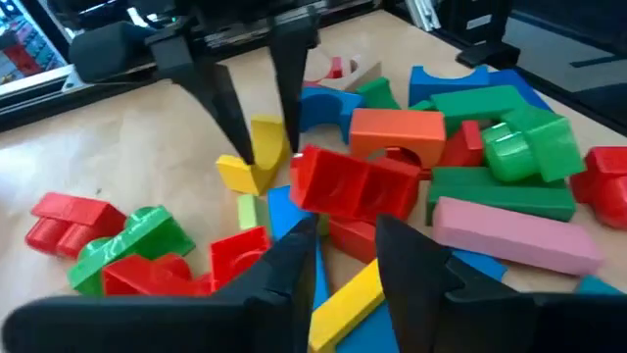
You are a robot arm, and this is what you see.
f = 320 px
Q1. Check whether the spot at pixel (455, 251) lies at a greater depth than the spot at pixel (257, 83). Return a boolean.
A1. False

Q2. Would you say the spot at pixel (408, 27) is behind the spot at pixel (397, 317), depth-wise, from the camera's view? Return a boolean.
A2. True

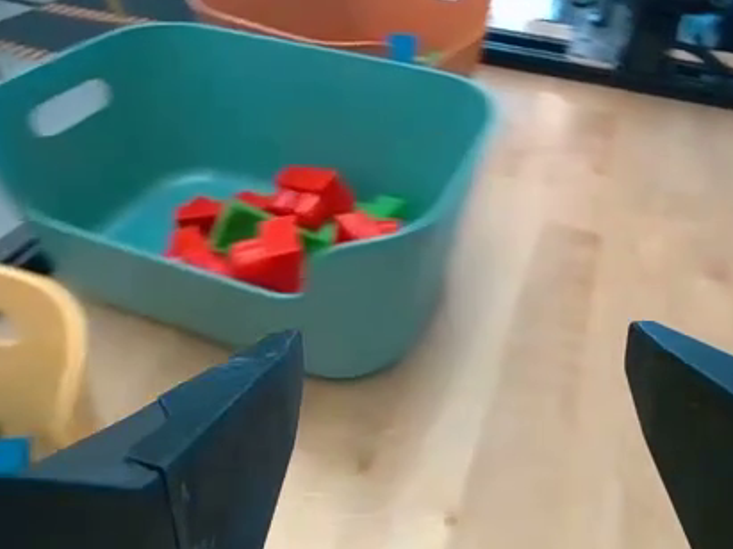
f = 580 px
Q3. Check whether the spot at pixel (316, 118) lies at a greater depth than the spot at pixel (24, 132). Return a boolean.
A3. True

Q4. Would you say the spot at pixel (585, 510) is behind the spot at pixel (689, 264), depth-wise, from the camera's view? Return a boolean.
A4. False

